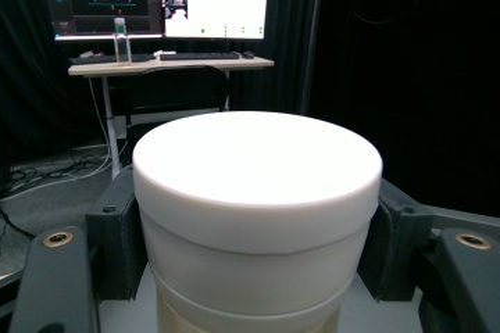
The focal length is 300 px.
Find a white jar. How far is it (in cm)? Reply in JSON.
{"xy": [256, 208], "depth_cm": 5.4}
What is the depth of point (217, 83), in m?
1.294
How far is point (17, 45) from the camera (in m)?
1.683
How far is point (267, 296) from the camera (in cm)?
6.1
